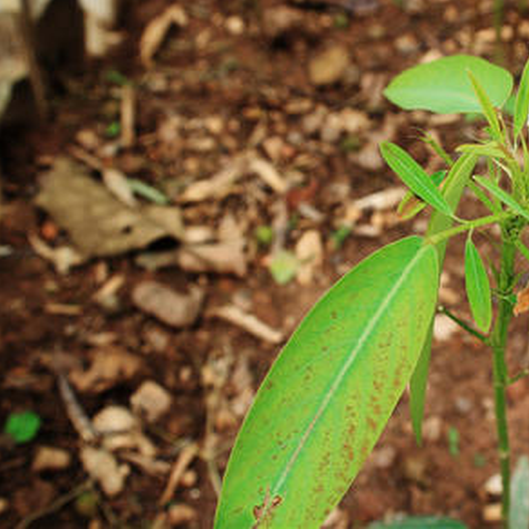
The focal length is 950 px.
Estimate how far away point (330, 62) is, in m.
0.637
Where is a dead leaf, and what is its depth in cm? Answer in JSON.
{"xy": [102, 212], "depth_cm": 54.4}
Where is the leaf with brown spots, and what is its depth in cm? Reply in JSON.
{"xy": [332, 390], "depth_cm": 24.1}
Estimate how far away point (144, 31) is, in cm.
67.0
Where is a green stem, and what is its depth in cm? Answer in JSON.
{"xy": [500, 355], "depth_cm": 31.2}
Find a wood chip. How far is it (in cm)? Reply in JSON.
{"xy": [249, 323], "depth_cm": 51.1}
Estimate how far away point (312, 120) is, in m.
0.613
